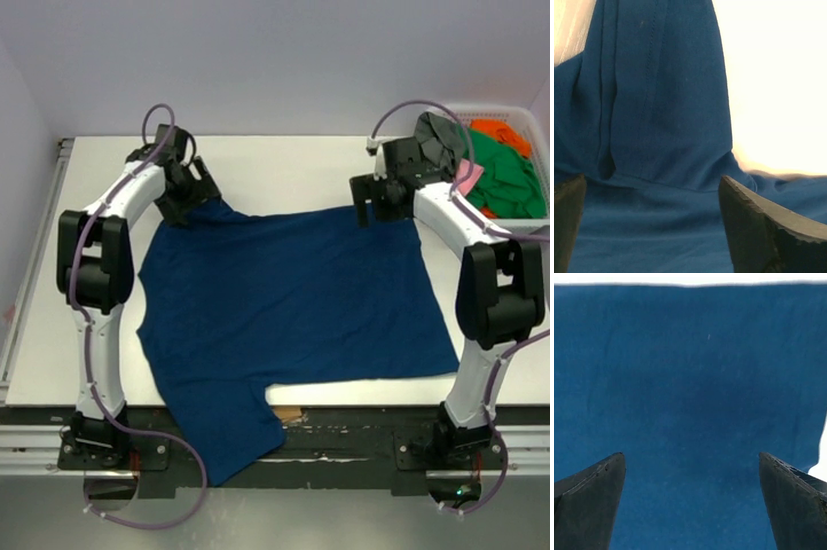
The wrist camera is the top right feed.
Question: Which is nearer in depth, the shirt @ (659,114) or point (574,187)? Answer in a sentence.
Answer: The nearer one is point (574,187).

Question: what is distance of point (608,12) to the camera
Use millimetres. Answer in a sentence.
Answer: Point (608,12) sits about 122mm away.

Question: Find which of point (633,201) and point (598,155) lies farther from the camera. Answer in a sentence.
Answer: Point (633,201) is further away.

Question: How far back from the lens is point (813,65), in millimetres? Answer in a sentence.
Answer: That's 200mm.

